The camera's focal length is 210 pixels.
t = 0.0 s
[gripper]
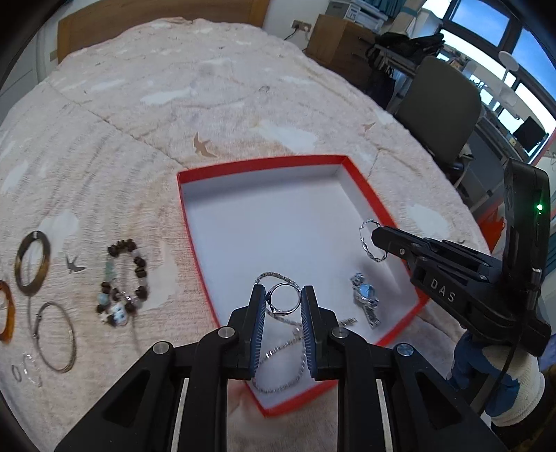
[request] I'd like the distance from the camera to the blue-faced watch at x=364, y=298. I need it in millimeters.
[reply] 195mm.
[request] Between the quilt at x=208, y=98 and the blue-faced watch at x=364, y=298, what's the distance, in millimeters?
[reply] 417mm.
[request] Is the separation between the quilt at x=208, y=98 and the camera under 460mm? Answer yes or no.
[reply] Yes.
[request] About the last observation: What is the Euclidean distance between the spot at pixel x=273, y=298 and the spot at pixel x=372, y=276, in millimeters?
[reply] 115mm.
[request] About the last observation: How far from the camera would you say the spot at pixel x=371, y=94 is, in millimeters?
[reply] 1251mm.
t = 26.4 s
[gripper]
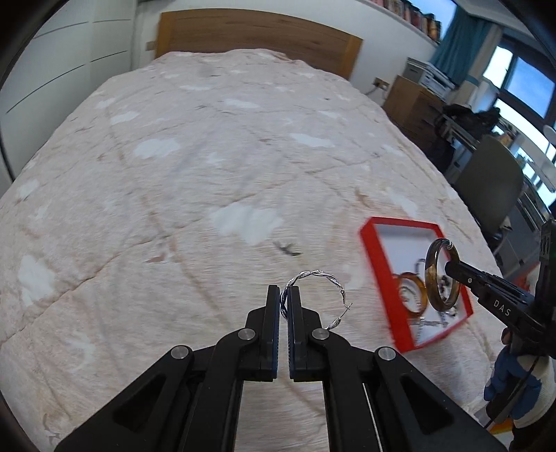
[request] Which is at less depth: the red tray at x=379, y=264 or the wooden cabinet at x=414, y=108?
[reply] The red tray.
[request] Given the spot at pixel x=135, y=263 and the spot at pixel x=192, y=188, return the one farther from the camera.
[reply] The spot at pixel x=192, y=188.
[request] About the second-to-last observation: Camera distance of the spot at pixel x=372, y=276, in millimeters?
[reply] 220mm.
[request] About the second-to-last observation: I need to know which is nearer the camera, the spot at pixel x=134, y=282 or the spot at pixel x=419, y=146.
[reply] The spot at pixel x=134, y=282.
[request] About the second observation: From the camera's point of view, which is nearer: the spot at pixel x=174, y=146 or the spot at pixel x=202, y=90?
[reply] The spot at pixel x=174, y=146.
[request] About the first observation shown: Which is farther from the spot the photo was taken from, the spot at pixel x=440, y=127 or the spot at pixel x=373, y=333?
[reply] The spot at pixel x=440, y=127.
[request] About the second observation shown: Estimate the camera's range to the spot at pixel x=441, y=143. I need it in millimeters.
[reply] 1282mm.
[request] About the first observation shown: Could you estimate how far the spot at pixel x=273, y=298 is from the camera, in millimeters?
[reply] 180mm.
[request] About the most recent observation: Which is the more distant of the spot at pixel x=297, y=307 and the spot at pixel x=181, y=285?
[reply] The spot at pixel x=181, y=285.
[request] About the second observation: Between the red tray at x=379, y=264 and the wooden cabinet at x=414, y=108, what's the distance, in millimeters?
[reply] 1693mm.
